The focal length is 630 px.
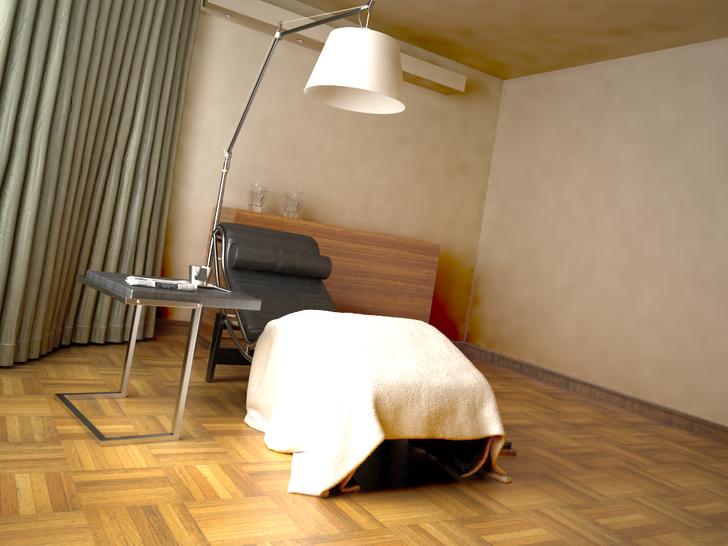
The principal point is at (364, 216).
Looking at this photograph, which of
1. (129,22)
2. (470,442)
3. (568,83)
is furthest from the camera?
(568,83)

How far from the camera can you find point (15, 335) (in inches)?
109

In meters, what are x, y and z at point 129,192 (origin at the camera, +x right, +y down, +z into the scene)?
(-1.33, -0.14, 3.56)

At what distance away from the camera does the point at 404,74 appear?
4909mm

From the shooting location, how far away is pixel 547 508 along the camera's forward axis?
85.0 inches

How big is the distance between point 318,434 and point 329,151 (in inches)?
112

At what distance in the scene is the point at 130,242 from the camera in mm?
3625

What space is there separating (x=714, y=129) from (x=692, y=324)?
124 cm

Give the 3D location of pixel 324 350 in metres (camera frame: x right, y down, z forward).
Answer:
(-0.14, 0.47, 2.21)

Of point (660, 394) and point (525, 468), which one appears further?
point (660, 394)

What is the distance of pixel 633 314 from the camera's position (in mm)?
4242

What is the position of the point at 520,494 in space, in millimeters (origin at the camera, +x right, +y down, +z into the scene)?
(562, 997, 2253)

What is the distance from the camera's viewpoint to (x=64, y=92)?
2.91 metres

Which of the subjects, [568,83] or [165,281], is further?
[568,83]

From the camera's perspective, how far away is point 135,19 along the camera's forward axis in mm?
3406

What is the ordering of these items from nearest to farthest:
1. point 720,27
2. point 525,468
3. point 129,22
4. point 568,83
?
point 525,468, point 129,22, point 720,27, point 568,83

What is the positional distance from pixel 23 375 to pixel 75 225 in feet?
2.58

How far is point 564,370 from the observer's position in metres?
4.64

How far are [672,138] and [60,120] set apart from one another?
3.71 meters

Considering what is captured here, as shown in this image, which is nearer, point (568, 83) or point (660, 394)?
point (660, 394)

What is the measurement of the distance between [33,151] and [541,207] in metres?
3.70

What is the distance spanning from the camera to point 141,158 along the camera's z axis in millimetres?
3647

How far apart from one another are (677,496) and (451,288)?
9.96 feet
